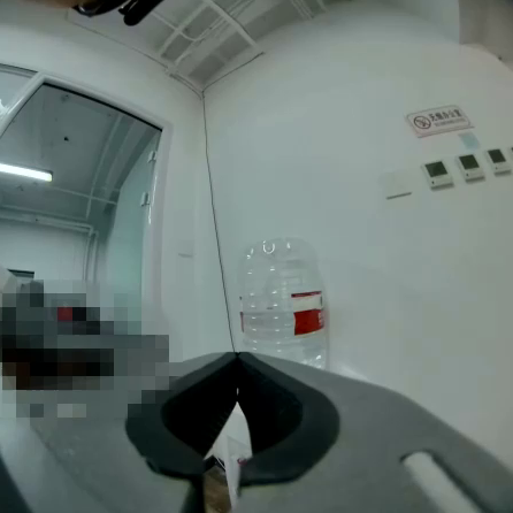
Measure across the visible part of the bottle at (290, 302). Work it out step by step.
Physical size ≈ 23.0 cm
Endpoints: (242, 304), (324, 302)
Size in pixels = √((324 − 242)² + (304 − 302)²) = 82 px
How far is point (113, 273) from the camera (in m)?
1.29
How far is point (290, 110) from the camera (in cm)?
69.4
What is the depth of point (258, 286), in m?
0.47
